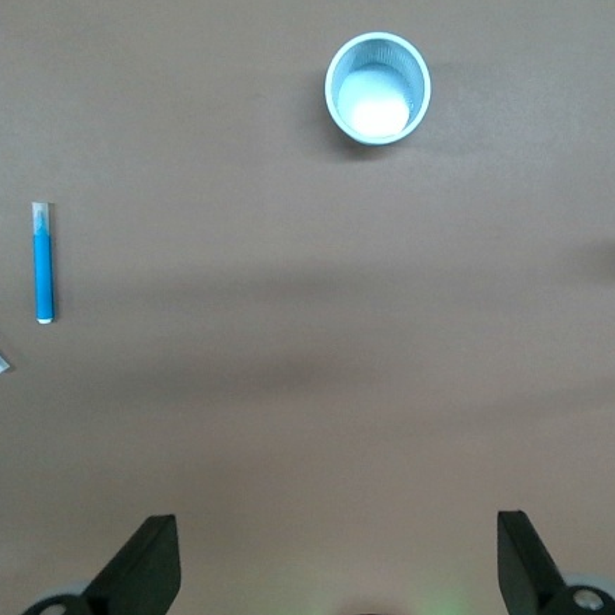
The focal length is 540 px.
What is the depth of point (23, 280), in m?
0.593
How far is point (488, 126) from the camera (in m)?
0.557
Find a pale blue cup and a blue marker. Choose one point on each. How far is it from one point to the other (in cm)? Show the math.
Pale blue cup: at (376, 86), depth ≈ 54.5 cm
Blue marker: at (42, 261), depth ≈ 57.5 cm
Offset across the image ≈ 39.6 cm
Depth offset = 57.5 - 54.5 = 3.0 cm
Straight-line distance = √(offset across the image² + depth offset²) = √(39.6² + 3.0²) = 39.7 cm
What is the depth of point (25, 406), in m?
0.629
